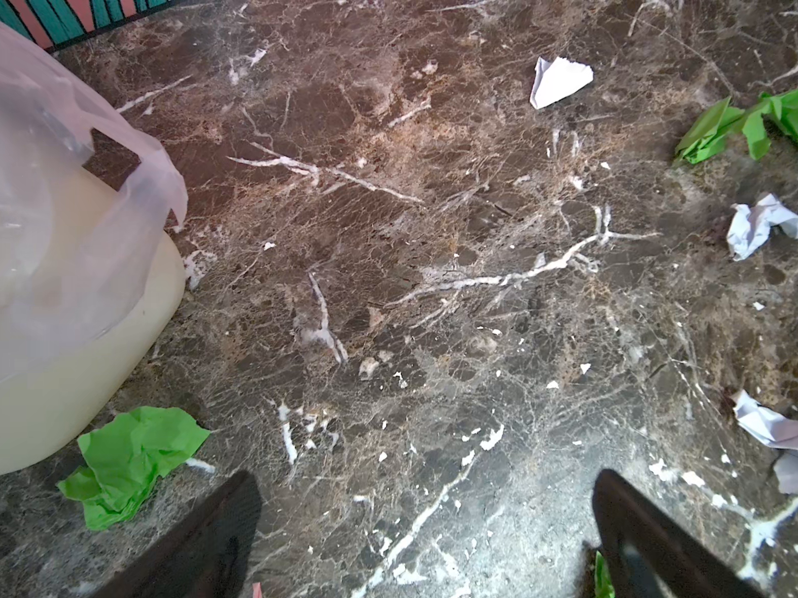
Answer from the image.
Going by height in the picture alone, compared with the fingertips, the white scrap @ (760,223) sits higher.
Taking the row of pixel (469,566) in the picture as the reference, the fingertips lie above it.
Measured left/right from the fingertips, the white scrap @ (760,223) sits 26.0 cm to the right.
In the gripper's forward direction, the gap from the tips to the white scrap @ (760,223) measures 18.9 cm.
